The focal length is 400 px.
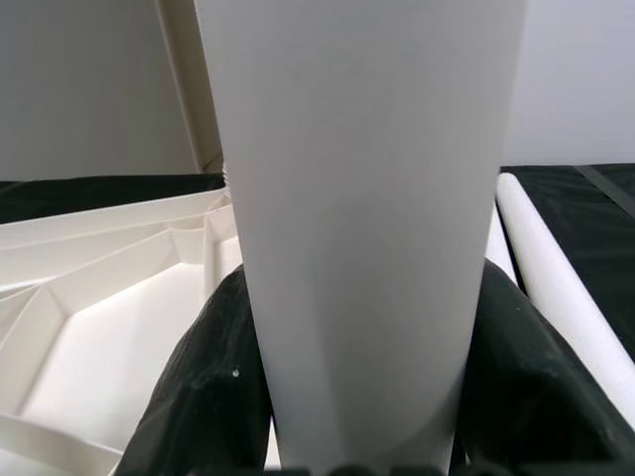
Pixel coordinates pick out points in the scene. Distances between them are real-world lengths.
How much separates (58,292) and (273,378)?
1.062 ft

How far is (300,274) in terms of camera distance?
54 mm

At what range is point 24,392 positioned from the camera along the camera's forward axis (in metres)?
0.244

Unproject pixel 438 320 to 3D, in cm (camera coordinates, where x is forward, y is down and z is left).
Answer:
(5.5, 1.2, -1.7)

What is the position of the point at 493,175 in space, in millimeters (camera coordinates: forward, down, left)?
(55, -8, -25)

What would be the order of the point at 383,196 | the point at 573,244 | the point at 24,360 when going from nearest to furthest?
the point at 383,196, the point at 24,360, the point at 573,244

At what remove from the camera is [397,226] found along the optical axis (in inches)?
2.05

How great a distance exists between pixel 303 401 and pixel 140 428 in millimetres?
24

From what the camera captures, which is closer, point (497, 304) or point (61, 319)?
point (497, 304)

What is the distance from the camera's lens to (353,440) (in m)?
0.062

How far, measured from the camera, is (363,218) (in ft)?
0.170

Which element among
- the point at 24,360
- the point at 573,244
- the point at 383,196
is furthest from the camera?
the point at 573,244

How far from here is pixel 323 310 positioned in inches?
2.14

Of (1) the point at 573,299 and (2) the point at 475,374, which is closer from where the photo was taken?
(2) the point at 475,374

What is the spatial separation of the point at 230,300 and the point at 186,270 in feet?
0.992

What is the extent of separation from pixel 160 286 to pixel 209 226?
0.066 meters

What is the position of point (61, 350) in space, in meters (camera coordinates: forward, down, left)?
(0.280, 0.085, 0.180)

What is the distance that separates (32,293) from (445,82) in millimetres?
369

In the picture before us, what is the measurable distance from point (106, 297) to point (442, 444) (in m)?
0.328

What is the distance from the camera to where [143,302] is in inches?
12.73

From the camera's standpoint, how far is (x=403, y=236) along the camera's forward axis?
0.172 ft

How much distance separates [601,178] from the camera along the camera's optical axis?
1.538 feet

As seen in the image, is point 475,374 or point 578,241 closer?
point 475,374
